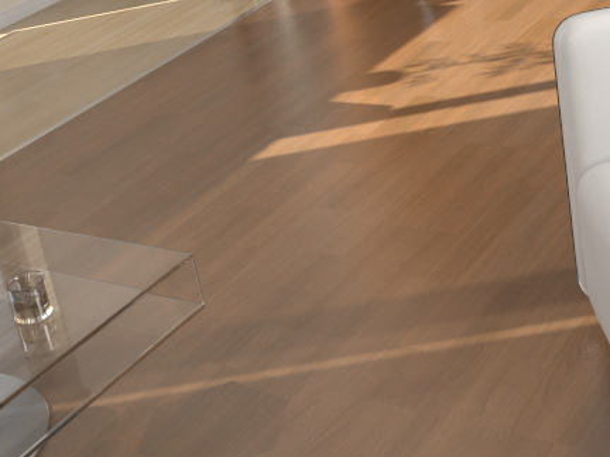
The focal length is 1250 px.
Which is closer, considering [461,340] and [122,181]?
[461,340]

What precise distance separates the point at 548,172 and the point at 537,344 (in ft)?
2.66

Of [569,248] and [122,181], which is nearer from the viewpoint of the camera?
[569,248]

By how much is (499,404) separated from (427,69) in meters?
1.90

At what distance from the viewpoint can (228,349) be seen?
9.09ft

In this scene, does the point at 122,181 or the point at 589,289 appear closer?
the point at 589,289

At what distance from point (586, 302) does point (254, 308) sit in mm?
738

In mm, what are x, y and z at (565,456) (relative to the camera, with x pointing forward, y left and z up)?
(2267, -453, -396)

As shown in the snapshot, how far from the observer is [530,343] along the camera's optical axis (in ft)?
8.53

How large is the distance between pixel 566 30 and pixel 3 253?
127 centimetres

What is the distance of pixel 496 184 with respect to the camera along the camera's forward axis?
3.28m

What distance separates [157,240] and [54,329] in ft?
3.23

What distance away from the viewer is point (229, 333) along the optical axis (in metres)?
2.83

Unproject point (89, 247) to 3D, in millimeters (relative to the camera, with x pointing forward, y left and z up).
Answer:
(2644, 457, -41)

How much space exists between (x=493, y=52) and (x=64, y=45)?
6.26 ft

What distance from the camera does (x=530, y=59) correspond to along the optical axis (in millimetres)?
4046

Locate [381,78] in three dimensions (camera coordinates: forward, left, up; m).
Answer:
(4.13, -0.25, 0.50)

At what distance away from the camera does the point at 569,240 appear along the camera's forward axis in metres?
2.95

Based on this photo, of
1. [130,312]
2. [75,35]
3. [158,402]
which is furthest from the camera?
[75,35]

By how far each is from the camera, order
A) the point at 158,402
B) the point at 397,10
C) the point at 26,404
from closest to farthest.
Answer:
the point at 26,404 < the point at 158,402 < the point at 397,10

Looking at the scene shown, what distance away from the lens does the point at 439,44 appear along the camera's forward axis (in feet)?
14.2

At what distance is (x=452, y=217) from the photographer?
10.3 ft

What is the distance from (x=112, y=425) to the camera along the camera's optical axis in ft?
8.46
